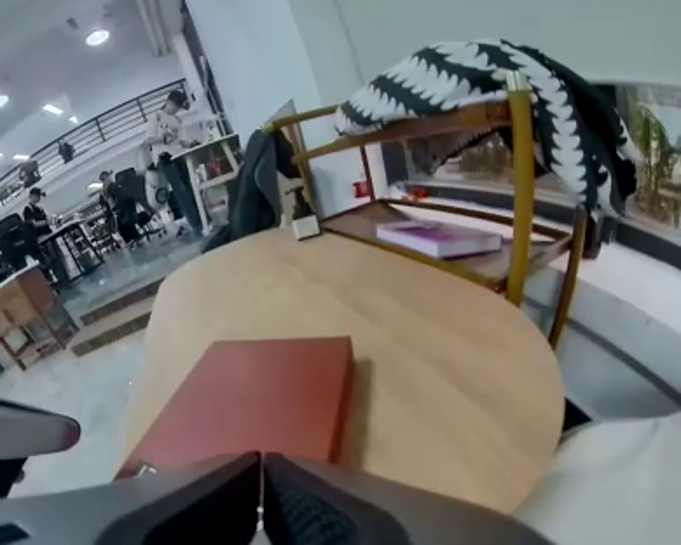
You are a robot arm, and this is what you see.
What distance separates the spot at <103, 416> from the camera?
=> It's about 72.8 centimeters away.
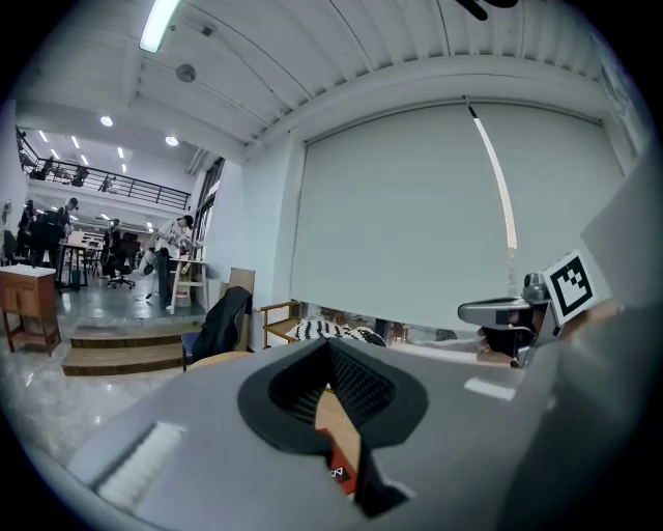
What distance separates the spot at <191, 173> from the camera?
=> It's about 468.9 centimeters away.
